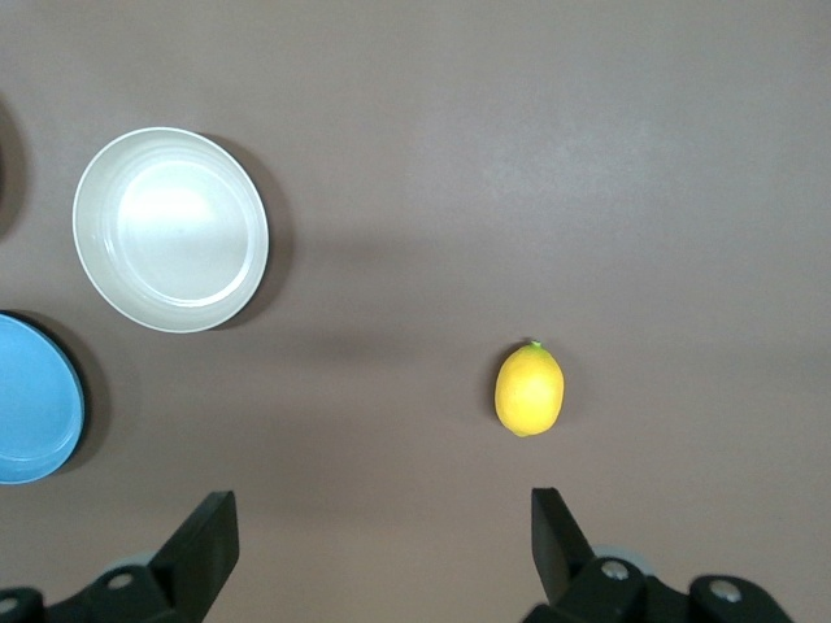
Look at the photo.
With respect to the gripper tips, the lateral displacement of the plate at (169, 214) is 235 millimetres left.
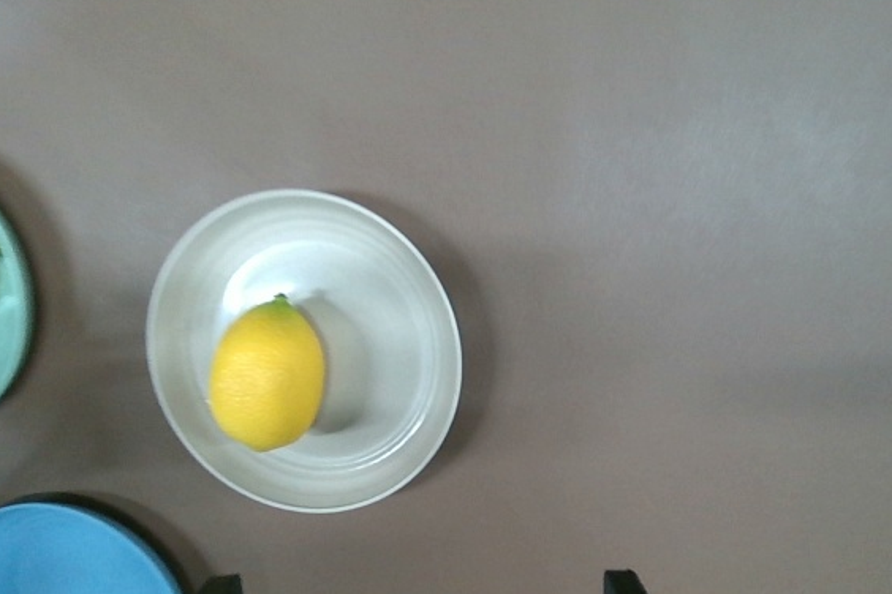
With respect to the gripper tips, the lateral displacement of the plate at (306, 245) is 84 millimetres left.
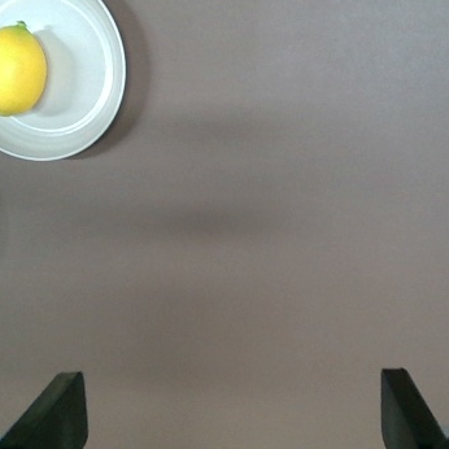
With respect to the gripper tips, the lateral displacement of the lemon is 228 millimetres left.
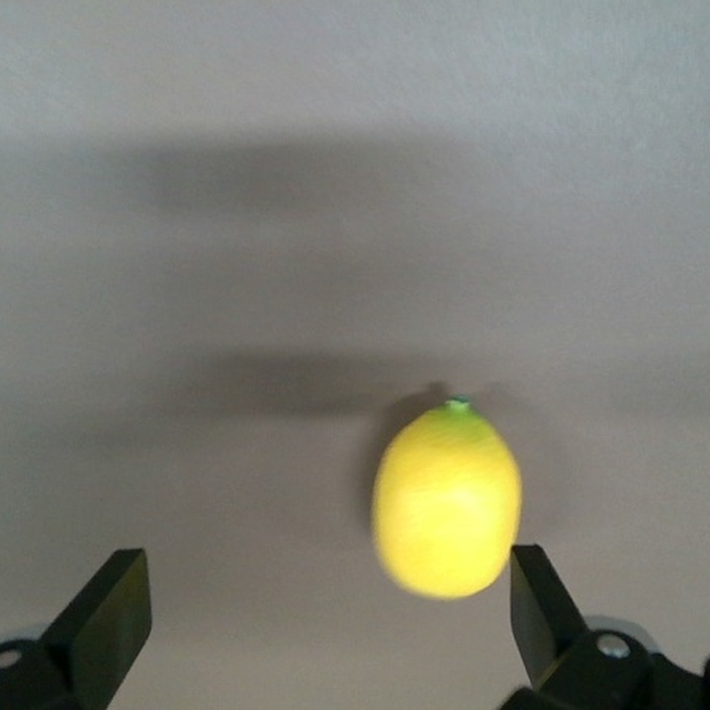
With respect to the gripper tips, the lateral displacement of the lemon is 41 millimetres right.
